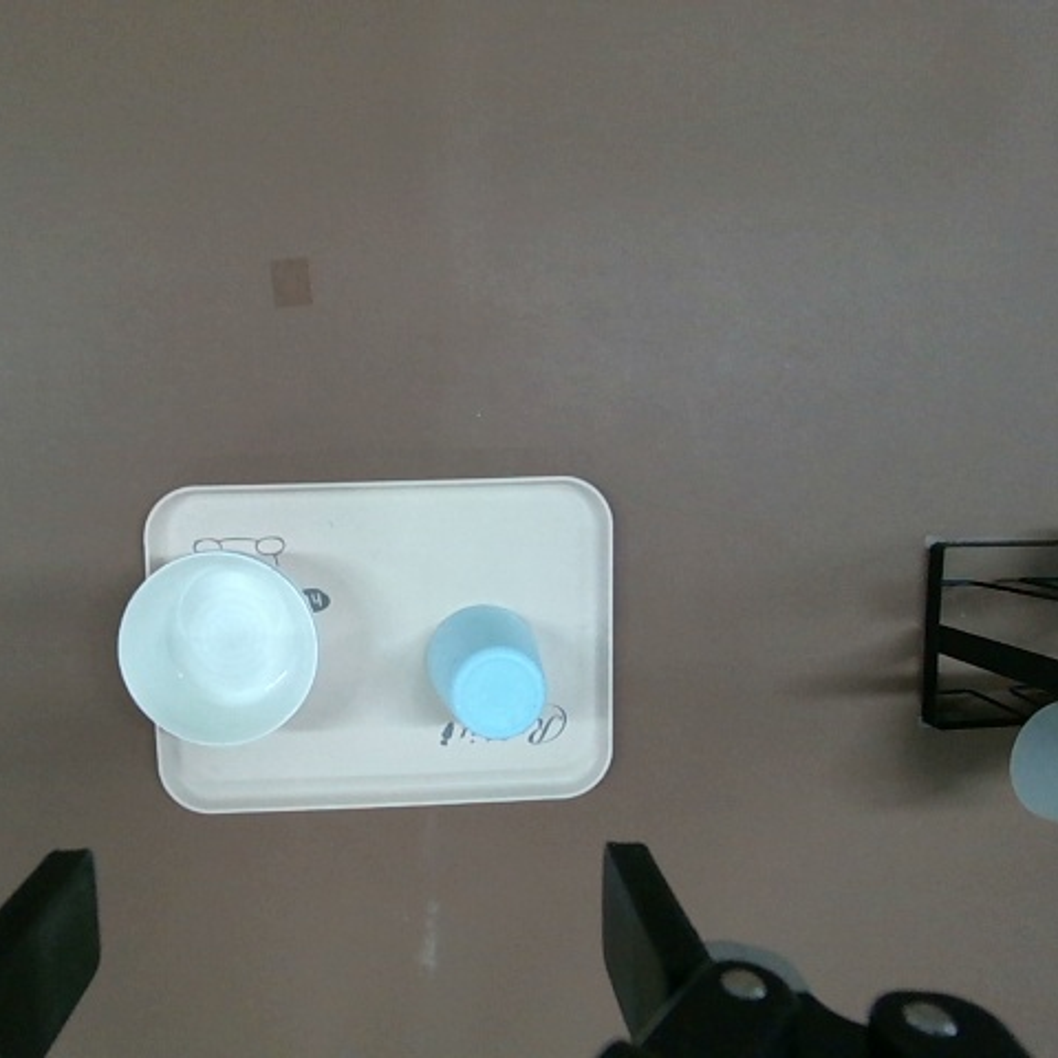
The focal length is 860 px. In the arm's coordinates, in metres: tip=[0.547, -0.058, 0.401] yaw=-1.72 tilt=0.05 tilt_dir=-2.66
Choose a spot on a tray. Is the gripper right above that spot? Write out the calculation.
Tray: at (389, 556)
Going straight down, the gripper lands at: (375, 554)
Gap right in the image ≈ 0.009 m
Gap up in the image ≈ -0.002 m
Image right, in the arm's axes = (cos(yaw), sin(yaw)) = (cos(-1.72), sin(-1.72)) = (-0.149, -0.989)
Image up, in the arm's axes = (-sin(yaw), cos(yaw)) = (0.989, -0.149)
Move = gap right * image right + gap up * image up = 0.009 * (-0.149, -0.989) + (-0.002) * (0.989, -0.149) = (-0.003, -0.009) m
Goal = tip + move = (0.547, -0.058) + (-0.003, -0.009) = (0.544, -0.067) m
Length of the move = sqrt((-0.003)^2 + (-0.009)^2) = 0.009 m
Lined up (within 0.02 m)? 0.009 < 0.02, so yes
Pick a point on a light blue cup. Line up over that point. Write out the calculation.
Light blue cup: at (481, 655)
Going straight down, the gripper lands at: (375, 554)
Gap right in the image ≈ 0.061 m
Gap up in the image ≈ -0.047 m
Image right, in the arm's axes = (cos(yaw), sin(yaw)) = (cos(-1.72), sin(-1.72)) = (-0.149, -0.989)
Image up, in the arm's axes = (-sin(yaw), cos(yaw)) = (0.989, -0.149)
Move = gap right * image right + gap up * image up = 0.061 * (-0.149, -0.989) + (-0.047) * (0.989, -0.149) = (-0.056, -0.053) m
Goal = tip + move = (0.547, -0.058) + (-0.056, -0.053) = (0.491, -0.111) m
Length of the move = sqrt((-0.056)^2 + (-0.053)^2) = 0.077 m
Lined up before the move (within 0.02 m)? 0.077 >= 0.02, so no
